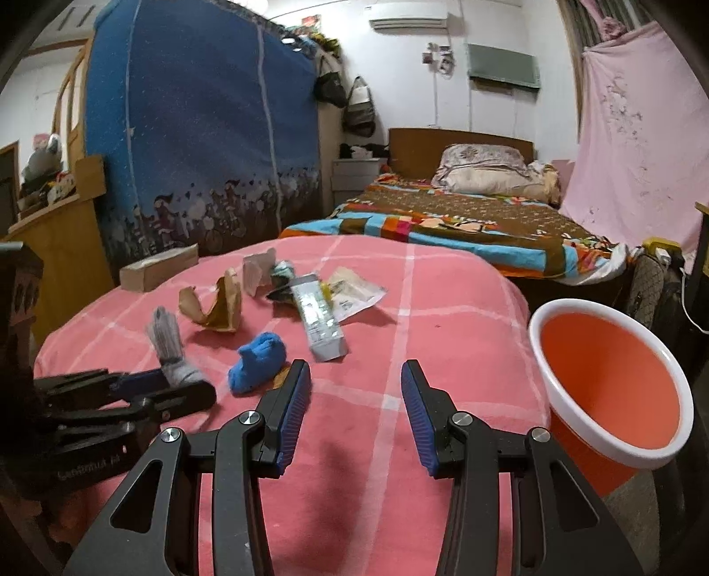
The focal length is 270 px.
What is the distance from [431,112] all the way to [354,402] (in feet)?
8.664

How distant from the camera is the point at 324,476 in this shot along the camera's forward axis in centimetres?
10.5

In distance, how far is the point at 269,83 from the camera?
3.392 feet

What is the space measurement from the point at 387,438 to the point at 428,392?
0.052 m

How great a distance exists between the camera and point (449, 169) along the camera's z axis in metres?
1.804

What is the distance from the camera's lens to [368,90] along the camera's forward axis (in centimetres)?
203.1

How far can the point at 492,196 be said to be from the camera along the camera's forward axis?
1605mm

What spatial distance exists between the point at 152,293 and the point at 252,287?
0.160m

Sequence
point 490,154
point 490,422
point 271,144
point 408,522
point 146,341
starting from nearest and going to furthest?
point 408,522 < point 490,422 < point 146,341 < point 271,144 < point 490,154

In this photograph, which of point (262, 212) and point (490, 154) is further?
point (490, 154)

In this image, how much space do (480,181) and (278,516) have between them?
6.675ft

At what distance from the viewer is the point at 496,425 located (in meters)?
0.117

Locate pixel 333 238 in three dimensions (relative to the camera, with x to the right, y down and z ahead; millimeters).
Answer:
(-27, -85, 397)

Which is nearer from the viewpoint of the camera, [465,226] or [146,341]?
[146,341]

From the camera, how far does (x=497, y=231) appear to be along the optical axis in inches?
33.05

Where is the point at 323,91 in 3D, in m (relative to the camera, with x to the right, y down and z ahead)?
(-0.196, -1.440, 1.527)

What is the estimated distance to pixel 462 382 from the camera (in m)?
0.146

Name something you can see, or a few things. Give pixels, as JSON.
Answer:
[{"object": "orange bucket", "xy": [612, 377]}]
